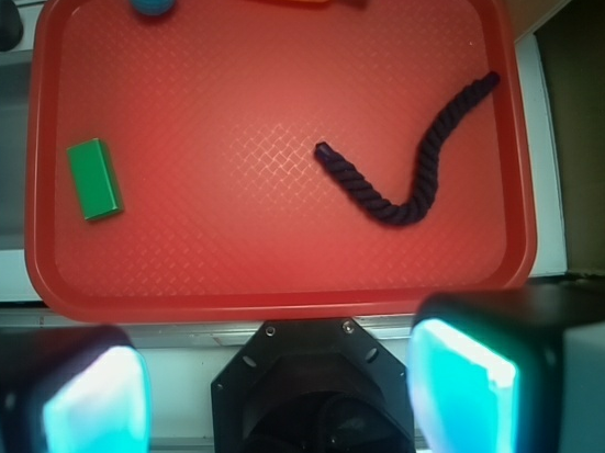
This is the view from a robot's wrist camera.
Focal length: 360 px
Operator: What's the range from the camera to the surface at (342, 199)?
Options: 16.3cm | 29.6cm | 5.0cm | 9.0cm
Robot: 29.6cm
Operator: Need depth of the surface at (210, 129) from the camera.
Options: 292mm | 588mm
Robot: 292mm
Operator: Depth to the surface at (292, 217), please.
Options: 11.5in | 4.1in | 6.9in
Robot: 11.5in
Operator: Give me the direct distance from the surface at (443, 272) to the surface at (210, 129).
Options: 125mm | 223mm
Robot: 223mm
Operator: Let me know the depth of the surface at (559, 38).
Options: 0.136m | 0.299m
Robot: 0.299m
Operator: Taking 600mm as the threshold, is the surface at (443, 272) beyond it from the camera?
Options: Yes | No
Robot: No
